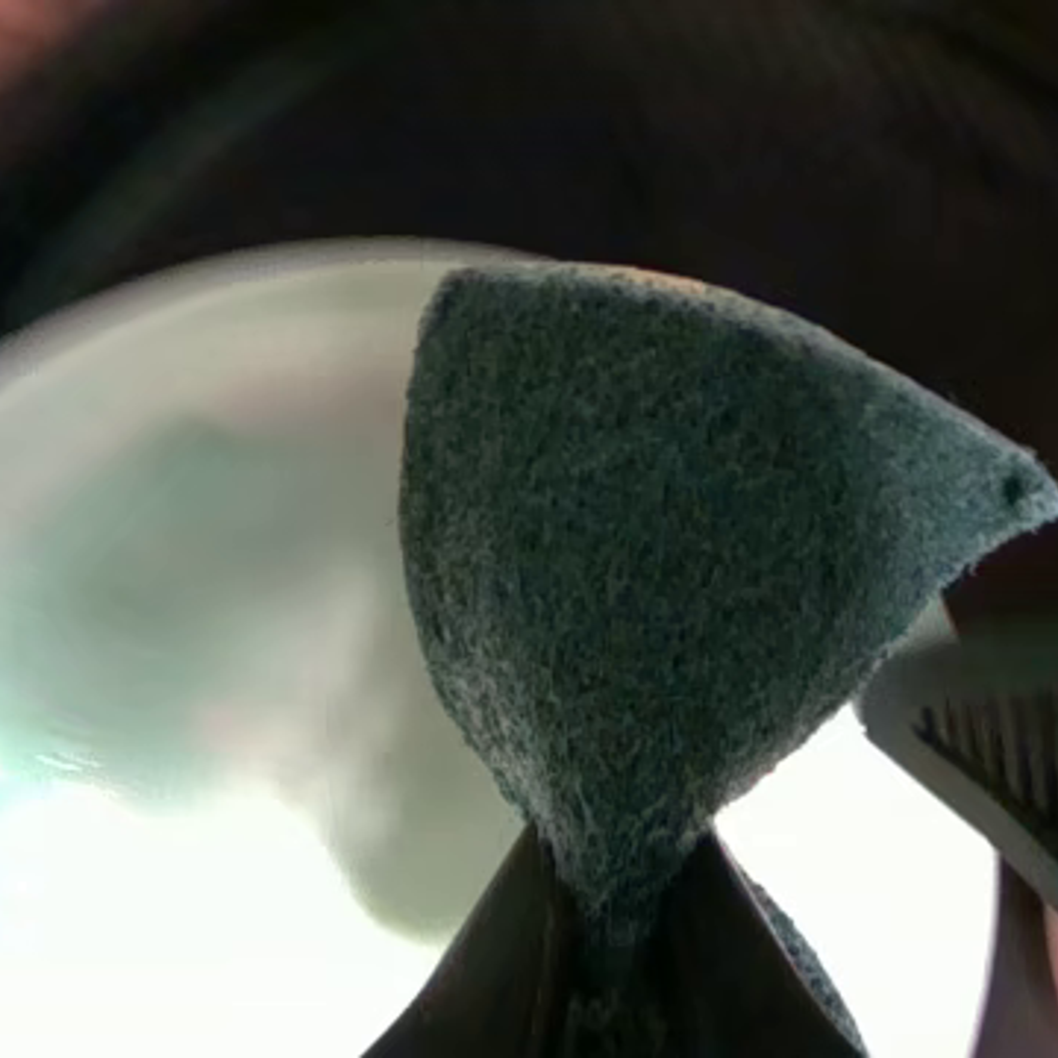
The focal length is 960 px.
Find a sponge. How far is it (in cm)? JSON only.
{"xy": [703, 501], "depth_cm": 7.9}
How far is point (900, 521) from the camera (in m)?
0.08
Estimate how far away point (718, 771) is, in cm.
7.8
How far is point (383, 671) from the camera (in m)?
0.15
